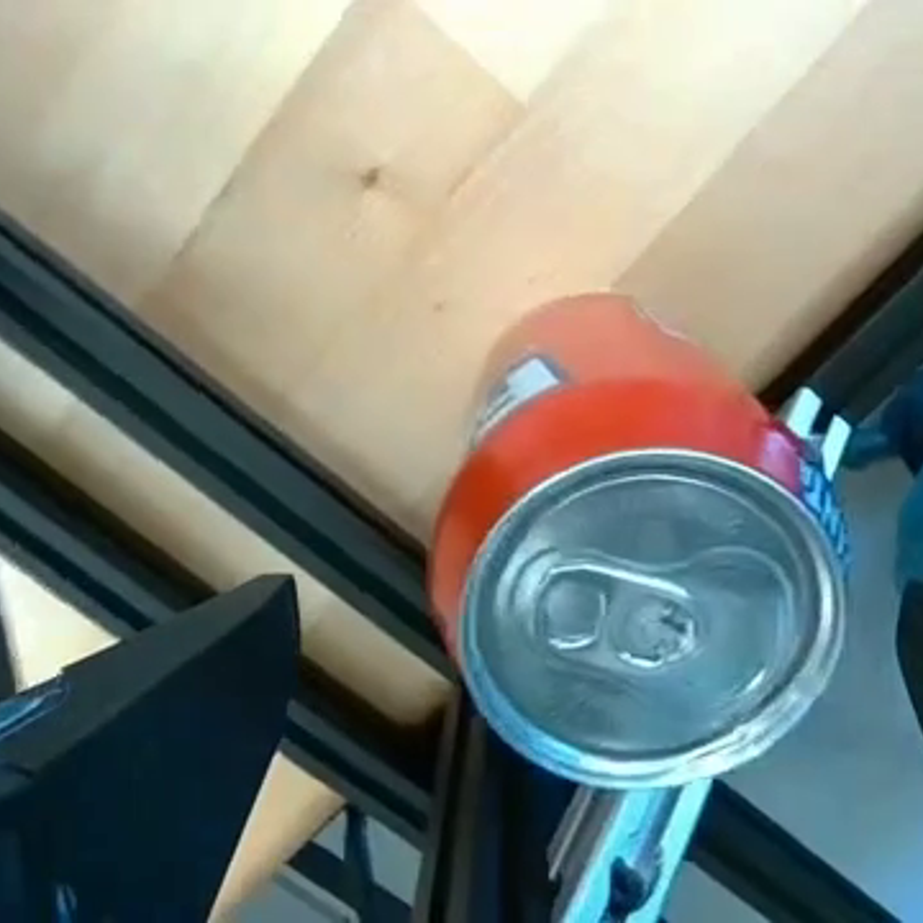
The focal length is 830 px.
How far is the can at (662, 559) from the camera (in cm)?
11.7
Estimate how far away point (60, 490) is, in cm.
24.0
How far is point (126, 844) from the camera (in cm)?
6.9
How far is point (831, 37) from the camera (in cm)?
19.8
